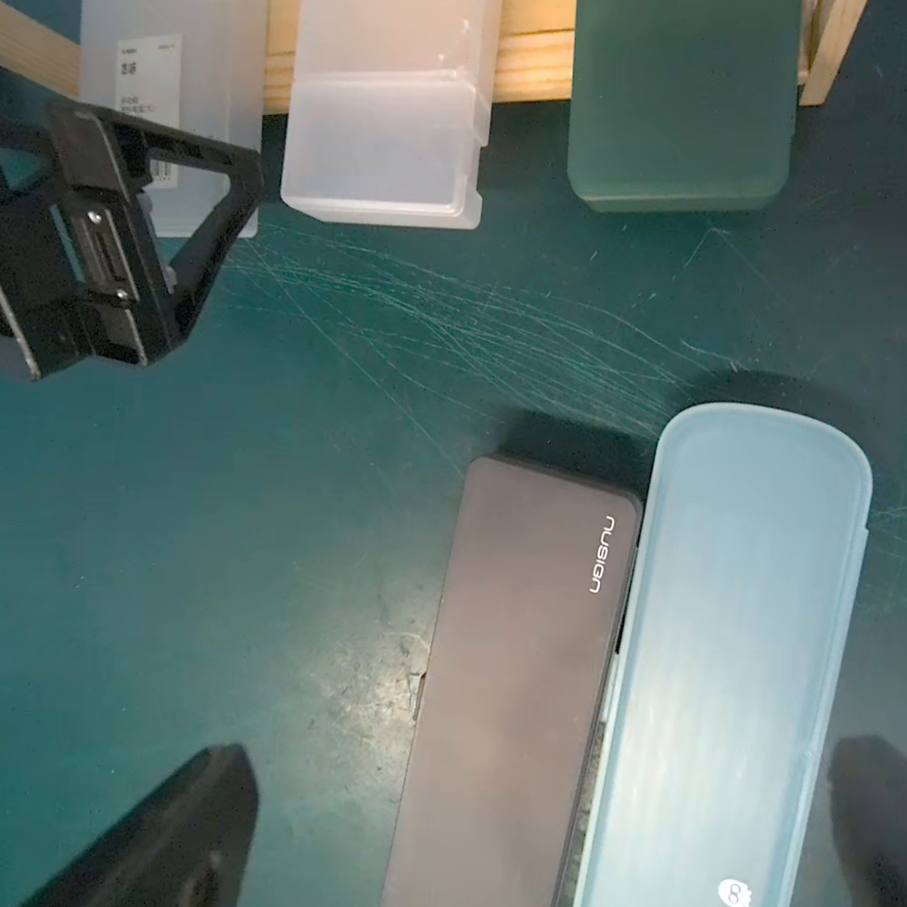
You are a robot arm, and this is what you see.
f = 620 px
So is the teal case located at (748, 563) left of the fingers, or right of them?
right

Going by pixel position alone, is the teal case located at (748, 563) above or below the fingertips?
above

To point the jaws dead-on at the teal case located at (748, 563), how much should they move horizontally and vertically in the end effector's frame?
7.8 cm right and 5.0 cm down

